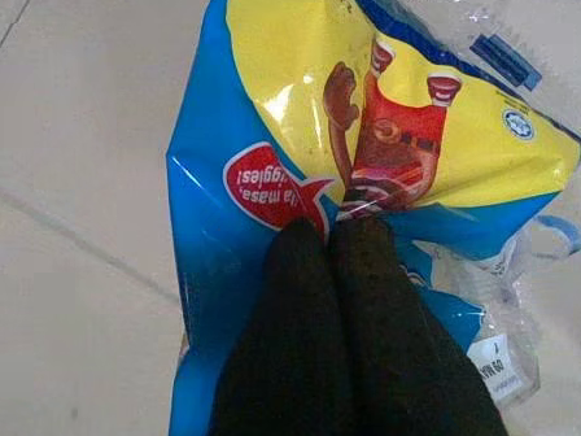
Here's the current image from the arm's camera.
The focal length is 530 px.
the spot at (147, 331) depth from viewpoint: 602 millimeters
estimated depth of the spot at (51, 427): 595 millimeters
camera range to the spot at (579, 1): 589 millimeters
